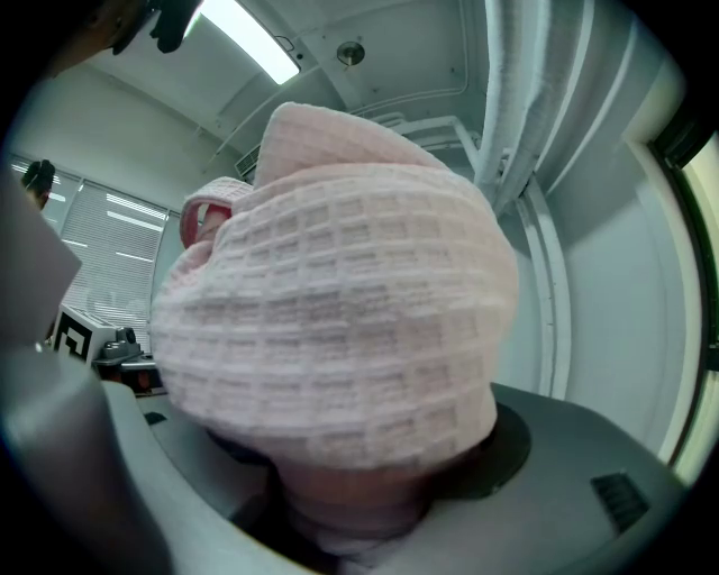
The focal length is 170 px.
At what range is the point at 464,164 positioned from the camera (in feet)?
4.073

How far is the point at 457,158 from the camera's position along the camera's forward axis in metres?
1.274

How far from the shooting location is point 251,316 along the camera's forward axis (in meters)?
0.066

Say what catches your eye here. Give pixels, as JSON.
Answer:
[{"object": "pink cloth", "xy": [337, 325]}]

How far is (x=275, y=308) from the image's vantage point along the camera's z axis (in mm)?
66
